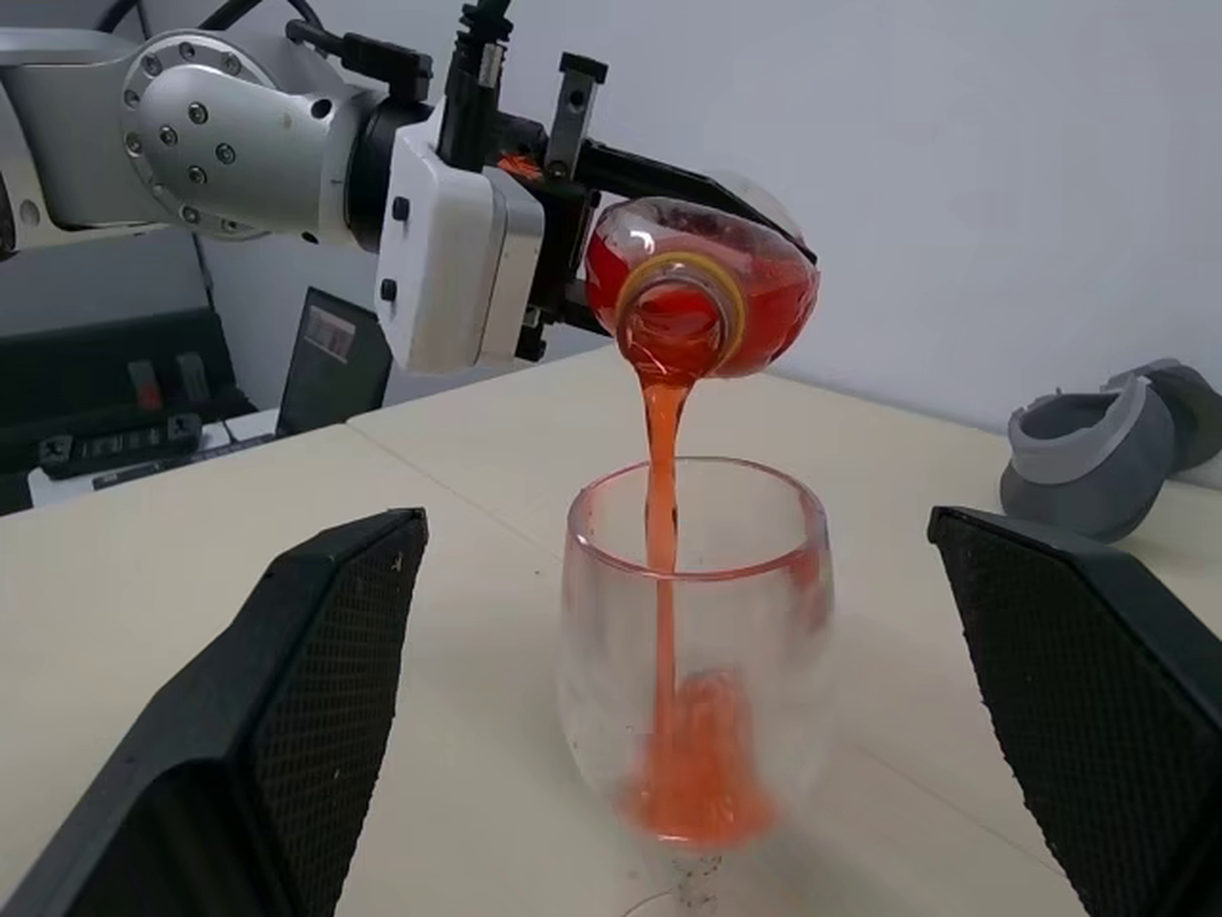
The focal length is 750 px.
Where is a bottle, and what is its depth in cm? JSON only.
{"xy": [701, 291], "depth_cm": 17.1}
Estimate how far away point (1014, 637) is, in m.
0.08
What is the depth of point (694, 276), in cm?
17.0
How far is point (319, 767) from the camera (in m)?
0.07
